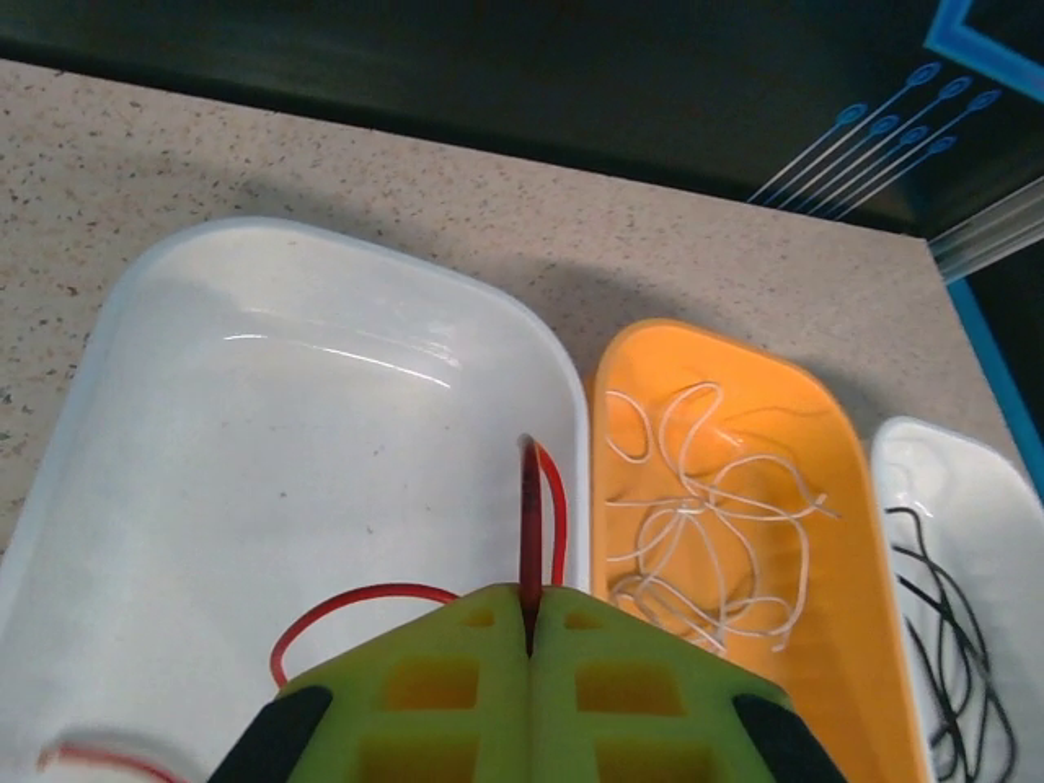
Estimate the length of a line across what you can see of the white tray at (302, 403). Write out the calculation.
Real span ≈ 16.3 cm
Opposite edges: (28, 500), (586, 500)
Span in pixels = 586 - 28 = 558 px
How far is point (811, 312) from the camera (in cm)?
46.0
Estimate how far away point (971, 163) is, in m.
0.502
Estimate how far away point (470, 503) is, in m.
0.273
